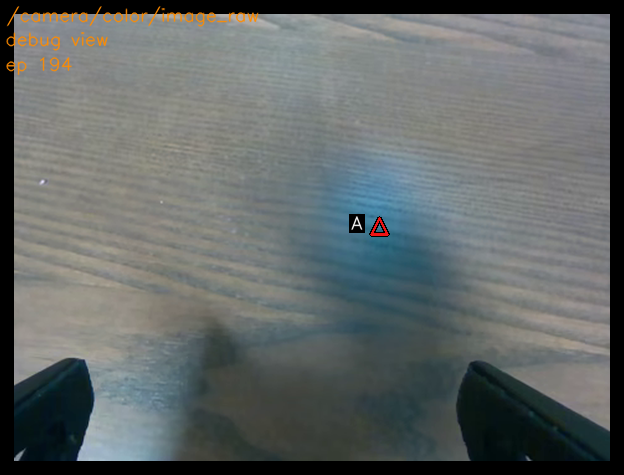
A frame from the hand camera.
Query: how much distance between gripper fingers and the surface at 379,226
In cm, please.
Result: 11.9 cm
